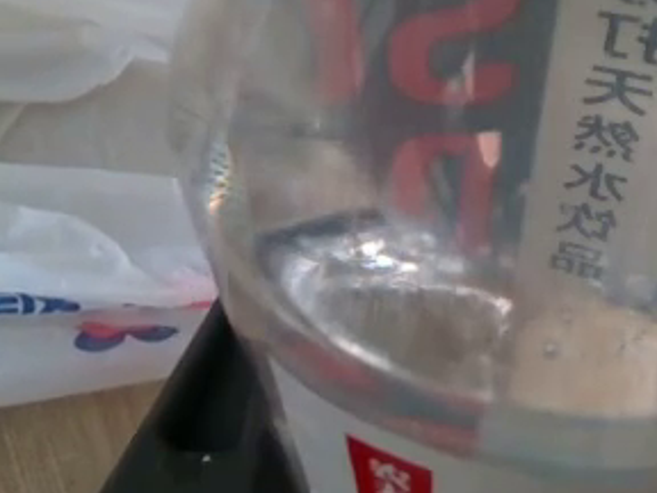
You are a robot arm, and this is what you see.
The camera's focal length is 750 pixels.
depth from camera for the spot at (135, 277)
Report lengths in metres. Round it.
0.20 m

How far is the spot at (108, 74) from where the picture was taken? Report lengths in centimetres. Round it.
32 cm

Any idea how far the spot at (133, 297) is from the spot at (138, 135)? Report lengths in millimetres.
139 mm

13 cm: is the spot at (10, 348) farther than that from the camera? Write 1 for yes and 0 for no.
1

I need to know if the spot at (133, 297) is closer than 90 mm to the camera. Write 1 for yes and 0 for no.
0

